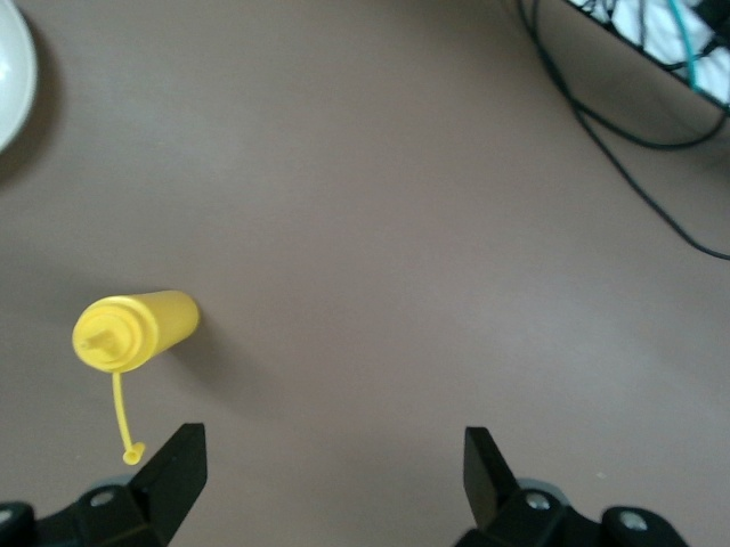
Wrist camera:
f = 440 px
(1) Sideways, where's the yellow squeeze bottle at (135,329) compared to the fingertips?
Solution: 12.8 cm left
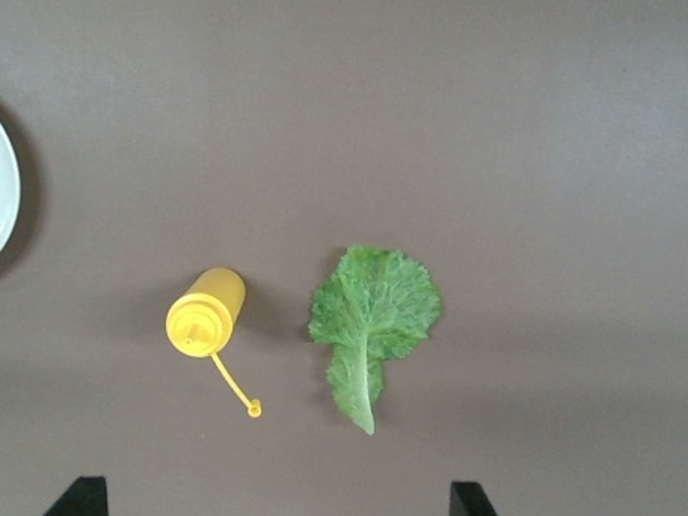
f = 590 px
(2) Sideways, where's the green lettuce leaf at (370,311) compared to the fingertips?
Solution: 5.9 cm right
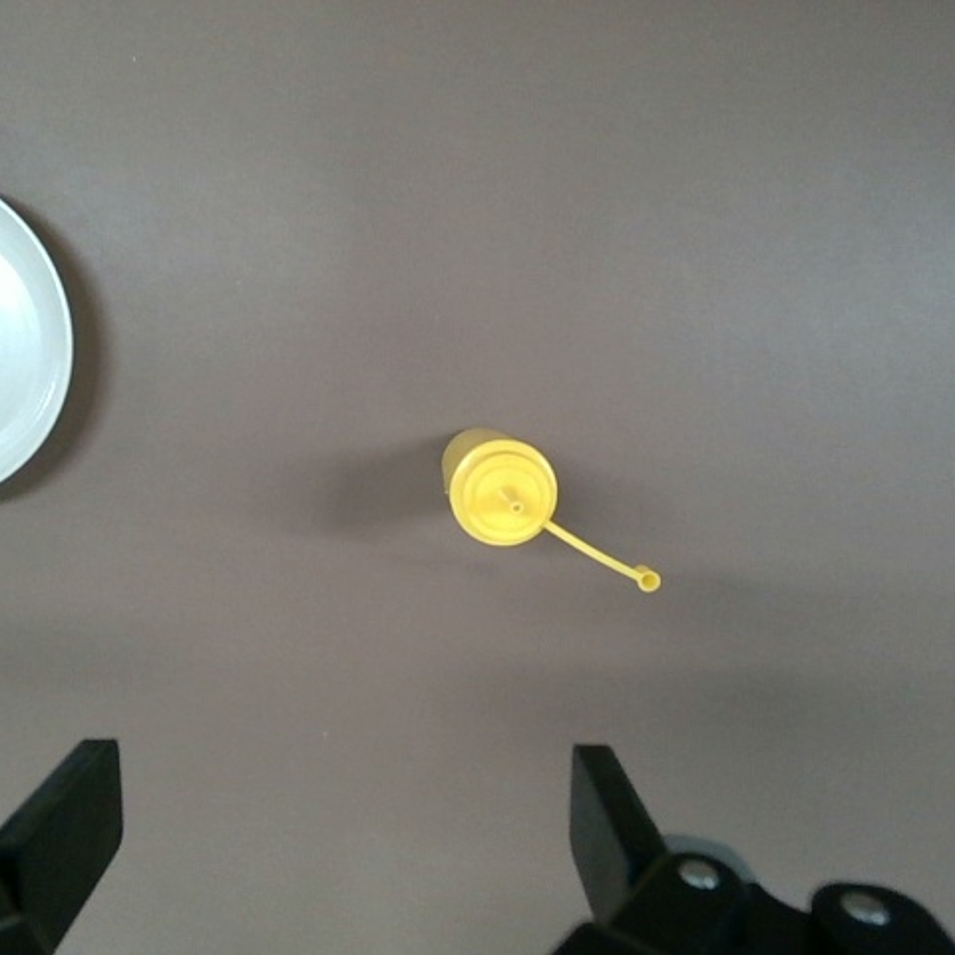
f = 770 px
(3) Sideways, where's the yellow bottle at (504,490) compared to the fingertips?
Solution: 5.6 cm right
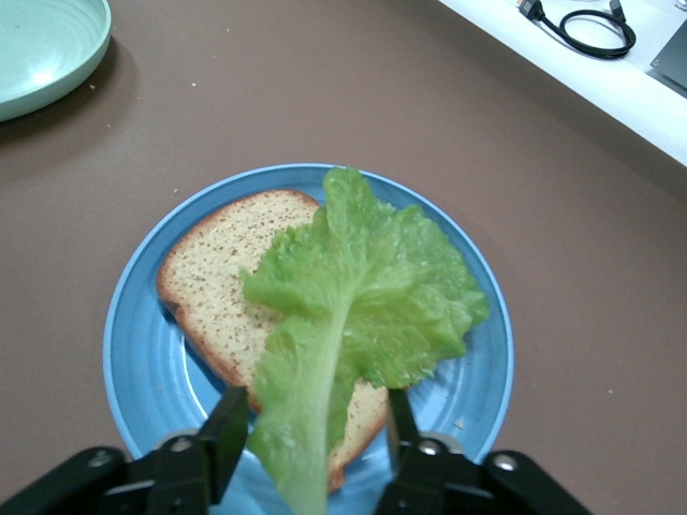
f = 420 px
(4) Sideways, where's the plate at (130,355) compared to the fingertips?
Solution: 8.7 cm left
